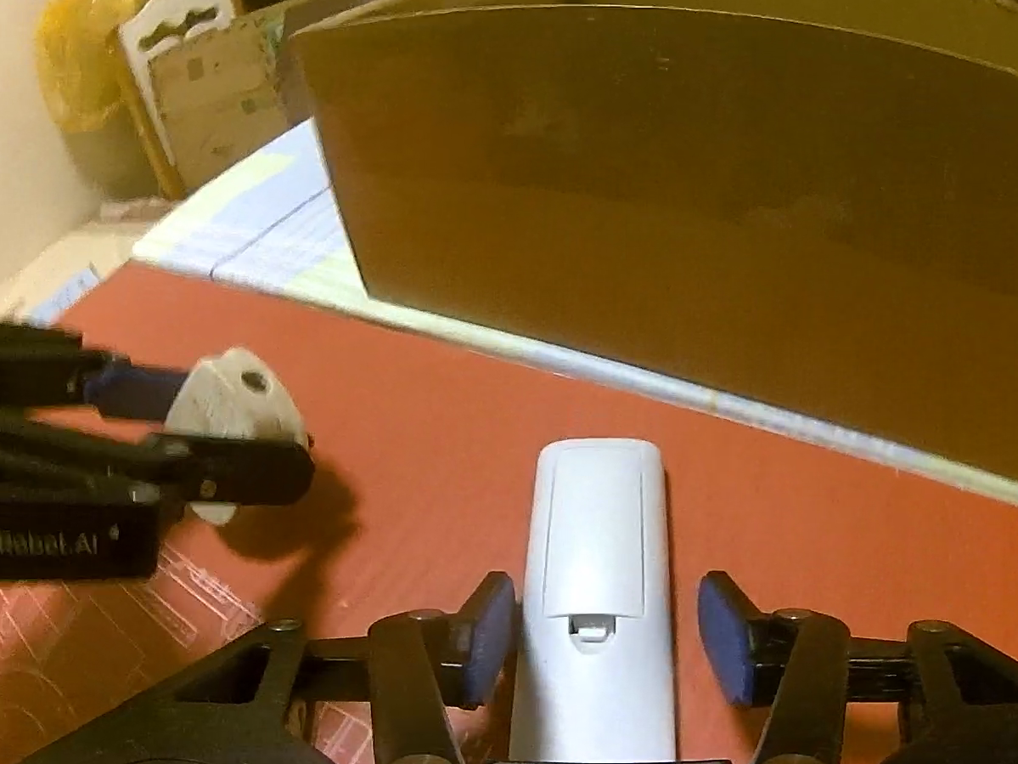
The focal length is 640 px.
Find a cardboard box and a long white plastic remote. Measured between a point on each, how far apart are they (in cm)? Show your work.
Cardboard box: at (893, 206), depth ~ 14.4 cm
Long white plastic remote: at (596, 662), depth ~ 12.6 cm
Offset in the image plane ~ 13.0 cm
Depth offset = 14.4 - 12.6 = 1.8 cm
Distance = sqrt(offset in the image plane**2 + depth offset**2) = sqrt(13.0**2 + 1.8**2) = 13.1 cm
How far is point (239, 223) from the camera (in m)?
0.343
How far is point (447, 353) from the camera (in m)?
0.243
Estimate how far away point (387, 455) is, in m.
0.208
